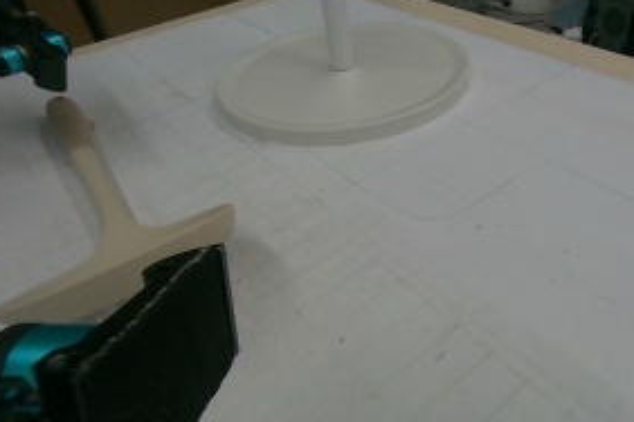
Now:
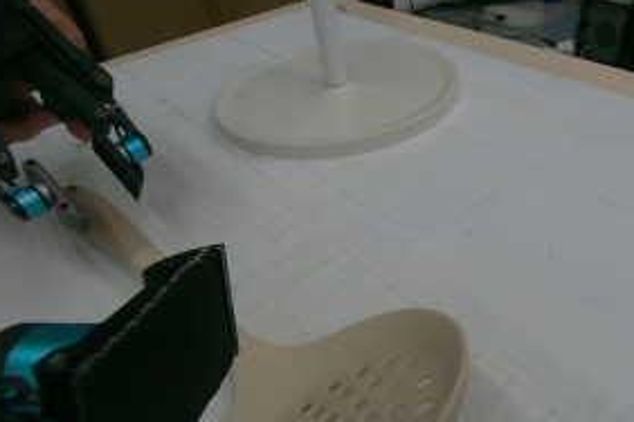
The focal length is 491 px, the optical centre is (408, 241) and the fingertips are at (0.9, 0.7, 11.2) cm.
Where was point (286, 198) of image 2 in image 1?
[292, 186]
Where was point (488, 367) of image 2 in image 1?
[503, 367]
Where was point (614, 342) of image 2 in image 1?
[633, 344]
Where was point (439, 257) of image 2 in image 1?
[451, 251]
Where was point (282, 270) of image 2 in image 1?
[287, 261]
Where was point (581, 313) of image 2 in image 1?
[597, 312]
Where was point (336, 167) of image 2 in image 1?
[343, 154]
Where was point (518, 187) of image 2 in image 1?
[531, 179]
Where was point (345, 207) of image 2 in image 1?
[352, 197]
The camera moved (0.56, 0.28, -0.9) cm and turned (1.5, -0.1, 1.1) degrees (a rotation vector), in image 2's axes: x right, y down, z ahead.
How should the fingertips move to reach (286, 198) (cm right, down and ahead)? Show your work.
Same point in image 1: (292, 186)
Lens distortion: small
With the camera's turn undone = (292, 186) rotated by (-1.5, 0.1, -1.1) degrees = (292, 201)
Disparity in x = 292 − 286 = 6 px, too small to triangulate
Depth by eye ≈ 31.4 cm
Right of the camera = (x − centre x) × depth ÷ focal length = (286 − 408) × 31.4 ÷ 491 = -7.8 cm
Down from the camera = (y − centre y) × depth ÷ focal length = (198 − 241) × 31.4 ÷ 491 = -2.7 cm
From the fingertips = (right, down, depth) − fingertips = (-7.8, -2.7, 31.4) − (0.9, 0.7, 11.2) = (-8.7, -3.4, 20.2) cm
Between the fingers? no
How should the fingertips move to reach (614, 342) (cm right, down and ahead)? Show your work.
Same point in image 1: (633, 344)
Lens distortion: small
With the camera's turn undone = (633, 344) rotated by (-1.5, 0.1, -1.1) degrees = (637, 353)
Disparity in x = 637 − 614 = 23 px
Pixels from centre = 637 − 408 = 229 px
Depth = (focal length × move right − pixels from centre × move ahead) ÷ disparity = (491 × 0.56 − 229 × (-0.9)) ÷ 23 = (274.96 − (-206.1)) ÷ 23 = 481.06 ÷ 23 = 20.9 cm
Right of the camera = (x − centre x) × depth ÷ focal length = (614 − 408) × 20.9 ÷ 491 = 8.8 cm
Down from the camera = (y − centre y) × depth ÷ focal length = (342 − 241) × 20.9 ÷ 491 = 4.3 cm
From the fingertips = (right, down, depth) − fingertips = (8.8, 4.3, 20.9) − (0.9, 0.7, 11.2) = (7.9, 3.6, 9.7) cm
Between the fingers? no
